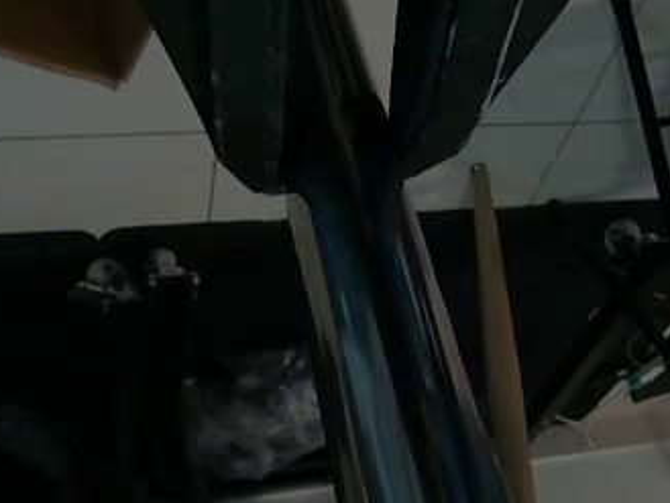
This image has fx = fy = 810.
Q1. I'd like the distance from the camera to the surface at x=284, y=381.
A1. 54.5 inches

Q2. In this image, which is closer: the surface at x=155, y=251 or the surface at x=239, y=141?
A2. the surface at x=239, y=141

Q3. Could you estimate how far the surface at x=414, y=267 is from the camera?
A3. 3.7 inches

